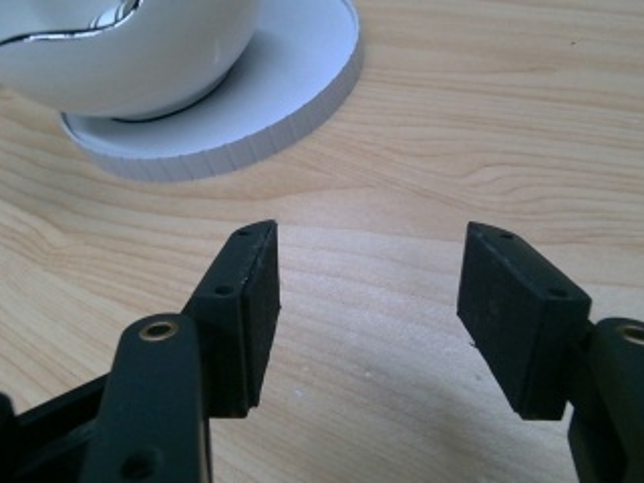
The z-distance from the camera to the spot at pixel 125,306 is 16.9 cm.
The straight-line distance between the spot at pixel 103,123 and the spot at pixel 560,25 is 23.8 cm.
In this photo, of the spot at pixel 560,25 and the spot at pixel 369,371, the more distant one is the spot at pixel 560,25.
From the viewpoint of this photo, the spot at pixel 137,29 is 15.3 cm away.
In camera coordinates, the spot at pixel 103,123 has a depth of 21.8 cm.
